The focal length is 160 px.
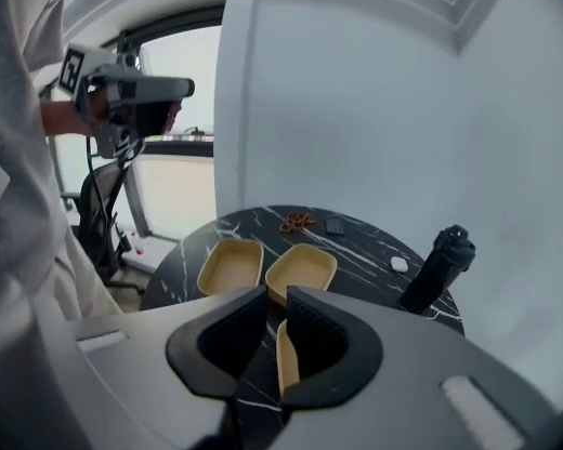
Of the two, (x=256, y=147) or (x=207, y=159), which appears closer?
(x=256, y=147)

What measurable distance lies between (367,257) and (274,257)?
0.932 feet

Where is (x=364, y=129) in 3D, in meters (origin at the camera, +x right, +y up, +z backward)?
(0.329, 0.370, -0.539)

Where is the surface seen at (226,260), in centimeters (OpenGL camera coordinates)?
(-14.0, -9.2, -40.7)

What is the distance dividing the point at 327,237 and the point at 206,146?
0.851 metres

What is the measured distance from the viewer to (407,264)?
45.0cm

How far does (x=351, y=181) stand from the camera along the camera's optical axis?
0.654 meters

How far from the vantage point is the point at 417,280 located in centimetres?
30.6

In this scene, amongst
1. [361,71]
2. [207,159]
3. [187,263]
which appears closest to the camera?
[187,263]

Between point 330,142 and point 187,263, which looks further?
point 330,142

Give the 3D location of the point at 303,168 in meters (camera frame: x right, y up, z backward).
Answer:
(0.093, 0.235, -0.647)

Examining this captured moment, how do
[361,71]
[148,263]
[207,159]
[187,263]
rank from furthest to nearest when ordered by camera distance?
[148,263], [207,159], [361,71], [187,263]

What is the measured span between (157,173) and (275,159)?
3.369ft

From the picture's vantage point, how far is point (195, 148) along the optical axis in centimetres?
87.4

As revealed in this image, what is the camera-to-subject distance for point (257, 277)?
362mm

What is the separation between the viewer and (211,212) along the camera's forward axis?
1167 millimetres

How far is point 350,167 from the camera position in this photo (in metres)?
0.624

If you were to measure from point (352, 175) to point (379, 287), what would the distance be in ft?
1.500

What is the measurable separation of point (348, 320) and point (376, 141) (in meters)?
0.710

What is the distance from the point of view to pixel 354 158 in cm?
60.4

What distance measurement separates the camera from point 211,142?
844mm

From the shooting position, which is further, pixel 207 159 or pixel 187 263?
pixel 207 159

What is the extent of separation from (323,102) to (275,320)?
69.4 centimetres
